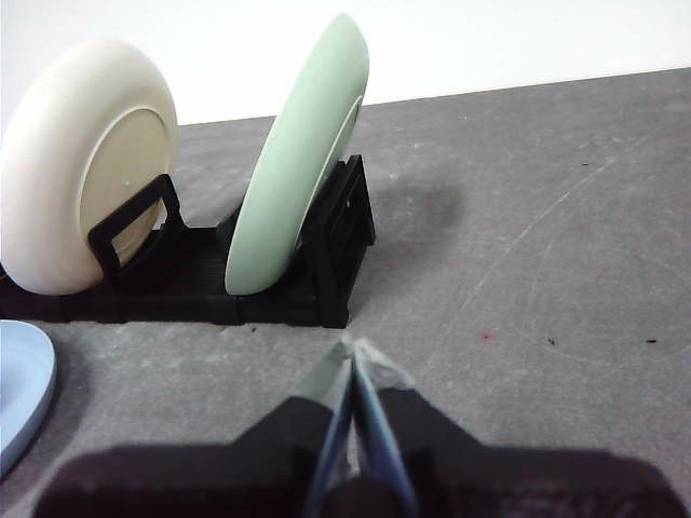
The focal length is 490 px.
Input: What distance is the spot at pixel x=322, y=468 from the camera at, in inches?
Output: 3.2 in.
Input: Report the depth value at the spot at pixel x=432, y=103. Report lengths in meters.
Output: 0.715 m.
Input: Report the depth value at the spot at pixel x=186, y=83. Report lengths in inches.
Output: 32.1 in.
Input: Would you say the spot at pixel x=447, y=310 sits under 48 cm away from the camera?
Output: Yes.
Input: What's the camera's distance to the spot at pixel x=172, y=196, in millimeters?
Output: 435 mm.
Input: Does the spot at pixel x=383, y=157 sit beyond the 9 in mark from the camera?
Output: Yes.
